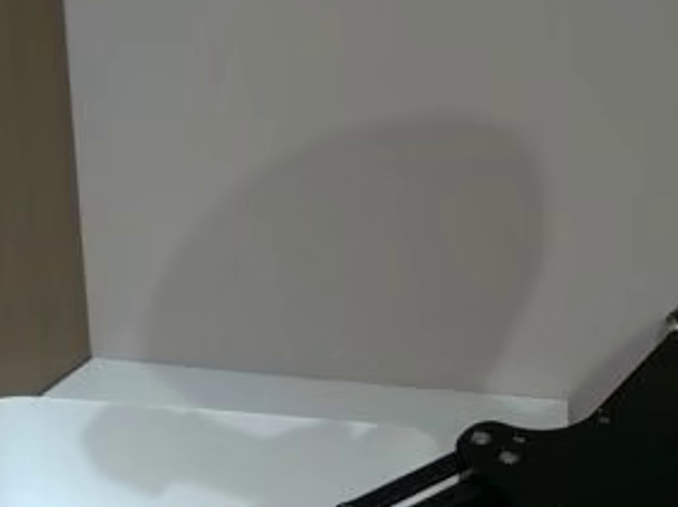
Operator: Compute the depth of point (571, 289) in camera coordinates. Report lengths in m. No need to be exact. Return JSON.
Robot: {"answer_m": 0.86}
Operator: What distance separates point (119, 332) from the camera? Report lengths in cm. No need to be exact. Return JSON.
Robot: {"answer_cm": 97}
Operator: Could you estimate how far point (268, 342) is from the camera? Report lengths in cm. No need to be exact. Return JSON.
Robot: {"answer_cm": 94}
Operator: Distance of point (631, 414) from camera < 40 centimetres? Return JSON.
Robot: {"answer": true}
